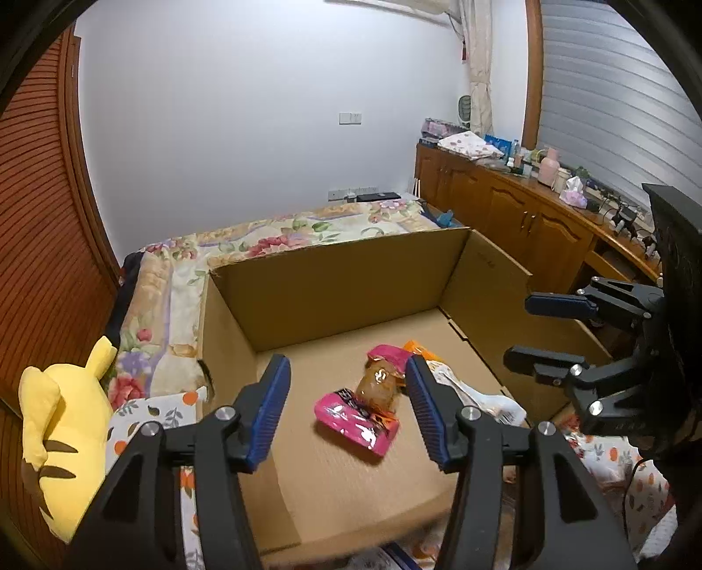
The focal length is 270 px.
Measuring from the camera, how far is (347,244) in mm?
264

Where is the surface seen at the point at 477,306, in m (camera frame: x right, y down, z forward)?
(0.158, 0.019, 0.305)

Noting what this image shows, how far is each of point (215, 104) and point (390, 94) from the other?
1.230m

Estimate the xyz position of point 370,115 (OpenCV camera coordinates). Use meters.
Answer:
(0.155, -1.279, 1.660)

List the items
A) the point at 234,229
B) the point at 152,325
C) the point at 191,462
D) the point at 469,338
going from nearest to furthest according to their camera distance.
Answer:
1. the point at 191,462
2. the point at 469,338
3. the point at 152,325
4. the point at 234,229

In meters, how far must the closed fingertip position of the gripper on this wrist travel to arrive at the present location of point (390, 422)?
0.130

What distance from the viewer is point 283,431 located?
0.758 feet

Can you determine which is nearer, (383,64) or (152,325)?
(152,325)

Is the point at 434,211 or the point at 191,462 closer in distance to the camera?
the point at 191,462

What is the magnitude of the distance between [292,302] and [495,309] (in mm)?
228

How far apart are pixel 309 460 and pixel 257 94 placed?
1872 millimetres

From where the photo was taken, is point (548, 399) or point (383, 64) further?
point (383, 64)

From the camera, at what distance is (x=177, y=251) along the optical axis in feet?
3.084

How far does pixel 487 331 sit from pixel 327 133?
5.959 feet

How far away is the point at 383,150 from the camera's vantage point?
187.7cm

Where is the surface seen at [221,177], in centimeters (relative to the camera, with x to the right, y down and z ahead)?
(-86.6, -77.2, 157.3)

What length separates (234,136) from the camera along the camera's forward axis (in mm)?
1434

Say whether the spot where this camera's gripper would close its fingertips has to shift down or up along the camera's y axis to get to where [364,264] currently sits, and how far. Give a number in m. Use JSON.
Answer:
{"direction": "up", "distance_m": 0.063}

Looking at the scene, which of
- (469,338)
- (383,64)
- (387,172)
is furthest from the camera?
(387,172)

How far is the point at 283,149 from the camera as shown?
1625 millimetres

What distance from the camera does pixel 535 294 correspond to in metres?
0.172

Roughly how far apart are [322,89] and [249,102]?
492 mm

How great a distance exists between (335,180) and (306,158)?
289mm

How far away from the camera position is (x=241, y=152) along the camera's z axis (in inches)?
60.08

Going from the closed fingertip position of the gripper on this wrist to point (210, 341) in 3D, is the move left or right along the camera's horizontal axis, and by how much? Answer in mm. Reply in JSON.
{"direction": "left", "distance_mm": 101}

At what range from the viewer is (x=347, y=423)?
0.716ft

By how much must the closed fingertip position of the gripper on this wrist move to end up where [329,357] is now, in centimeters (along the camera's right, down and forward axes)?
(-2.2, 4.1, 17.4)
